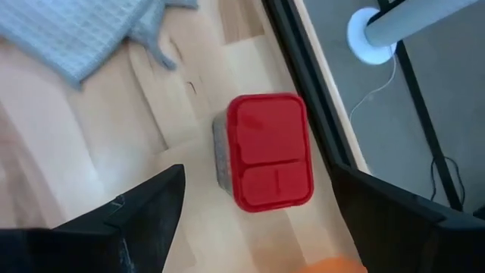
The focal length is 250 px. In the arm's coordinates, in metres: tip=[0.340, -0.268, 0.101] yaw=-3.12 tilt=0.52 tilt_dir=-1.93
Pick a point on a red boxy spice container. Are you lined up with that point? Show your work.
Red boxy spice container: at (270, 152)
Going straight down, the gripper lands at: (251, 174)
Gap right in the picture ≈ 0.011 m
Gap up in the picture ≈ 0.012 m
Picture right, in the arm's axes = (cos(yaw), sin(yaw)) = (cos(-3.12), sin(-3.12)) = (-1.000, -0.022)
Picture up, in the arm's axes = (-sin(yaw), cos(yaw)) = (0.022, -1.000)
Move = gap right × picture right + gap up × picture up = 0.011 × (-1.000, -0.022) + 0.012 × (0.022, -1.000) = (-0.011, -0.012) m
Target = tip + move = (0.340, -0.268) + (-0.011, -0.012) = (0.329, -0.280) m
Length of the move = √((-0.011)² + (-0.012)²) = 0.016 m
Lined up (within 0.02 m)? 0.016 < 0.02, so yes
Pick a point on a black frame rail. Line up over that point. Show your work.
Black frame rail: at (304, 83)
Going straight down, the gripper lands at: (251, 174)
Gap right in the picture ≈ 0.069 m
Gap up in the picture ≈ 0.080 m
Picture right, in the arm's axes = (cos(yaw), sin(yaw)) = (cos(-3.12), sin(-3.12)) = (-1.000, -0.022)
Picture up, in the arm's axes = (-sin(yaw), cos(yaw)) = (0.022, -1.000)
Move = gap right × picture right + gap up × picture up = 0.069 × (-1.000, -0.022) + 0.080 × (0.022, -1.000) = (-0.067, -0.082) m
Target = tip + move = (0.340, -0.268) + (-0.067, -0.082) = (0.273, -0.350) m
Length of the move = √((-0.067)² + (-0.082)²) = 0.106 m
Already lined up (within 0.02 m)? 0.106 ≥ 0.02, so no
